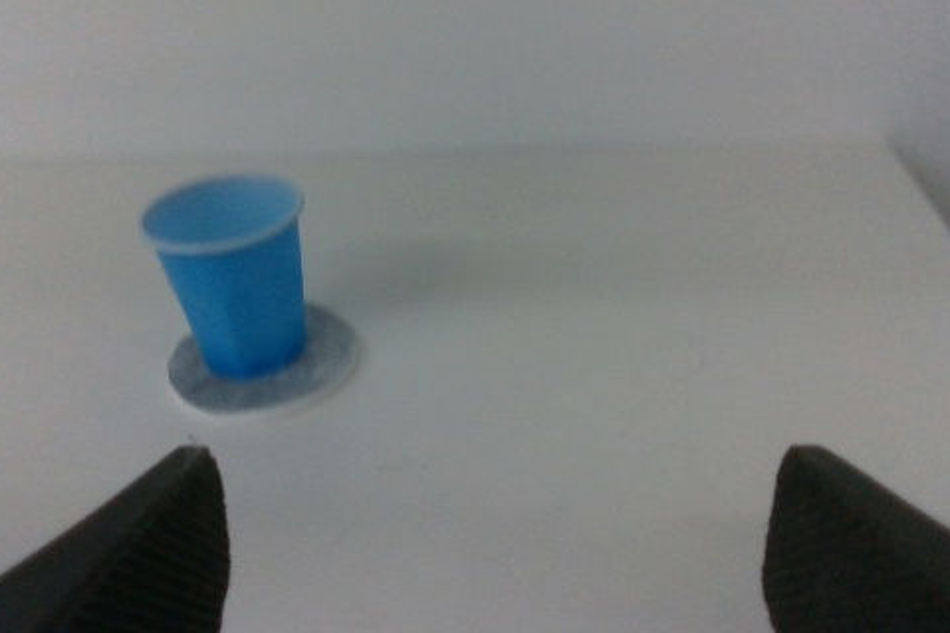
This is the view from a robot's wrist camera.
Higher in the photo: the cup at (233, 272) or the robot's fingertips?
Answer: The cup at (233, 272)
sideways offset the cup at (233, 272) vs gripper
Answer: 9.7 cm to the left
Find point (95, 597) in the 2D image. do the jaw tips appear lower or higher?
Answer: Higher
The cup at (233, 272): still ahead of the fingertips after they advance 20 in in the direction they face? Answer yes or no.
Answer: No
